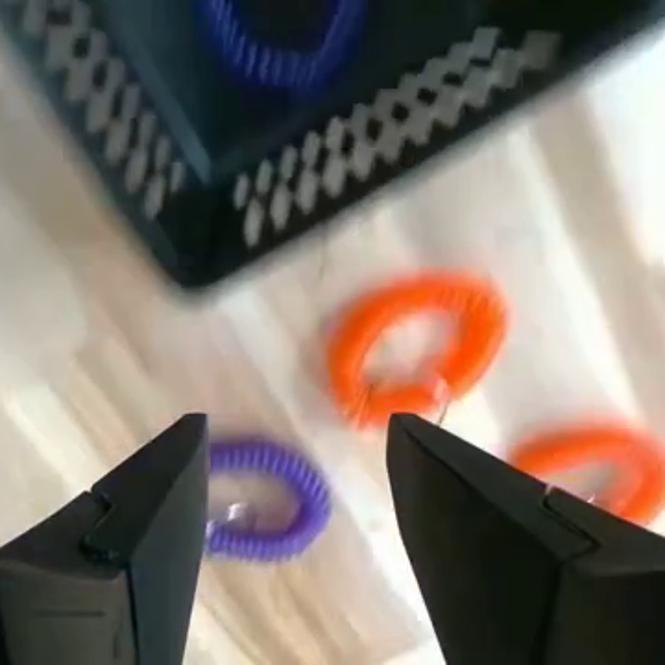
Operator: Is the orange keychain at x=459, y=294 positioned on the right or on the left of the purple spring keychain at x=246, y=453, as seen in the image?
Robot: right
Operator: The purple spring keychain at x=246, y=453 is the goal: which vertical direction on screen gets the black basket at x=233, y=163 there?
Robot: down
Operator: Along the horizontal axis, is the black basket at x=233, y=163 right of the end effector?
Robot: no
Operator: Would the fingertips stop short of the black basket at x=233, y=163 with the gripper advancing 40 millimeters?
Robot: yes
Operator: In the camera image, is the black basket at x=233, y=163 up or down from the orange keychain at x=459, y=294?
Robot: up
